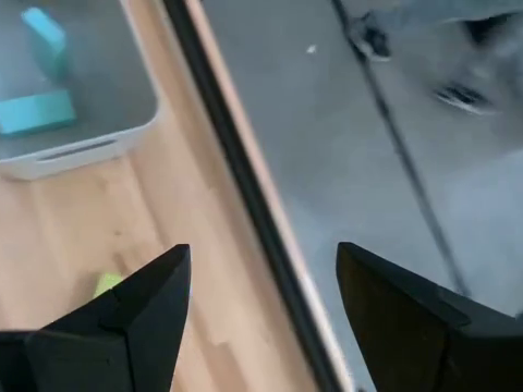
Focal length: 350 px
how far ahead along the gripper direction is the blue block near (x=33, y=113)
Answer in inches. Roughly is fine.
About 8 in, forward only.
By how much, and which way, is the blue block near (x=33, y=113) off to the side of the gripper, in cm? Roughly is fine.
Should be 19 cm left.
